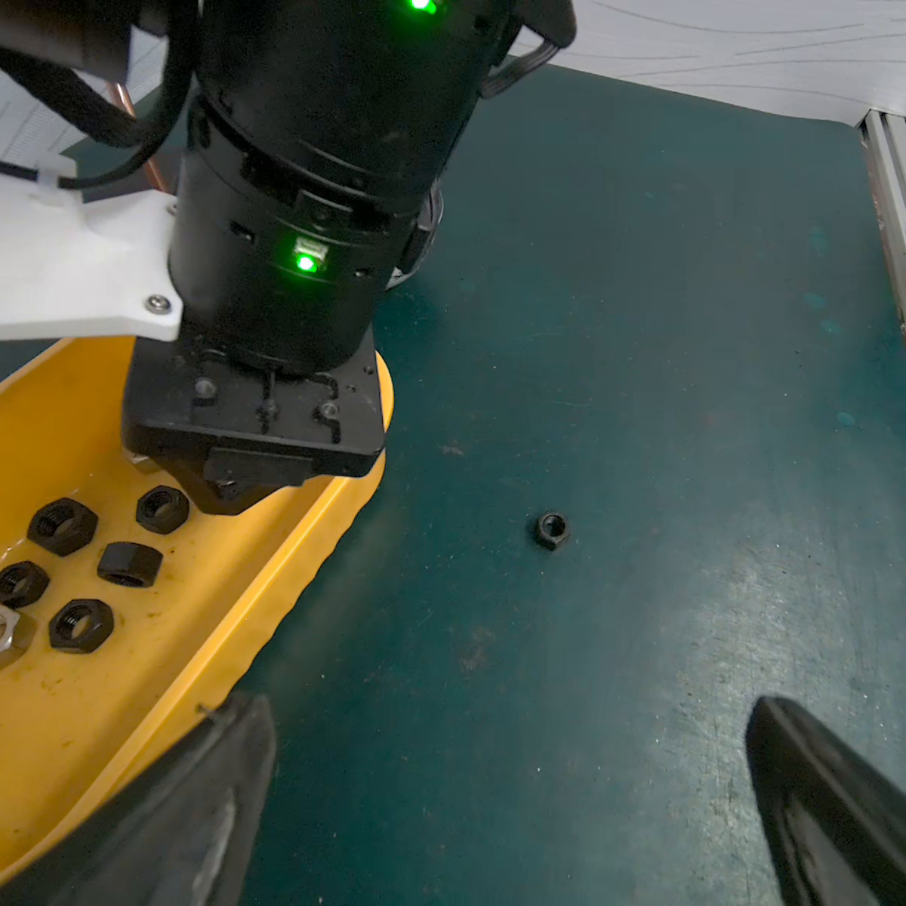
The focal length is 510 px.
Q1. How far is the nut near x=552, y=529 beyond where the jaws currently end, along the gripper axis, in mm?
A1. ~172 millimetres

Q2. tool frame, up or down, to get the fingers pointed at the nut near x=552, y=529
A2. down

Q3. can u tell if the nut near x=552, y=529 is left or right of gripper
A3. right

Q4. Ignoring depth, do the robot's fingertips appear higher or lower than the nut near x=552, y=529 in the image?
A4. lower

